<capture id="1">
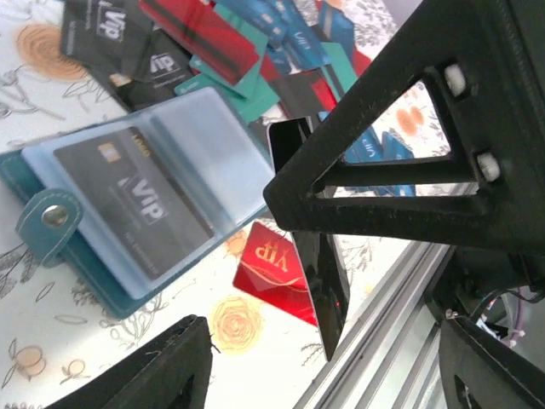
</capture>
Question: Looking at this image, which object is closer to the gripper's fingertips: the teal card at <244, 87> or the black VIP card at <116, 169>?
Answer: The black VIP card.

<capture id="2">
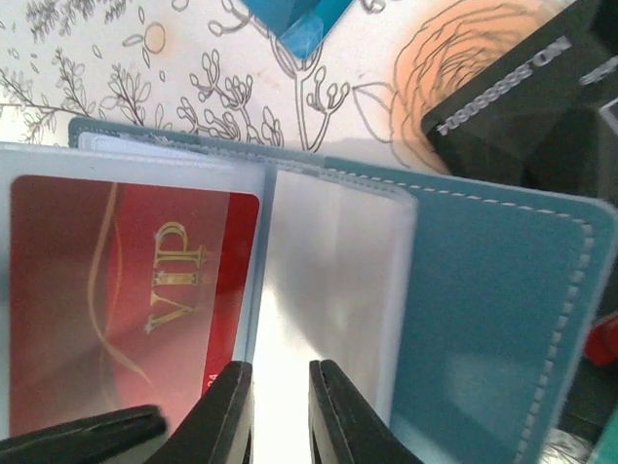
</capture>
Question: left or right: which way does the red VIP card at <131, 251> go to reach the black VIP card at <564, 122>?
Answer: Right.

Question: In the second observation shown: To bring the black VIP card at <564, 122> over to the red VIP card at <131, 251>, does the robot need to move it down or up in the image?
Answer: Down.

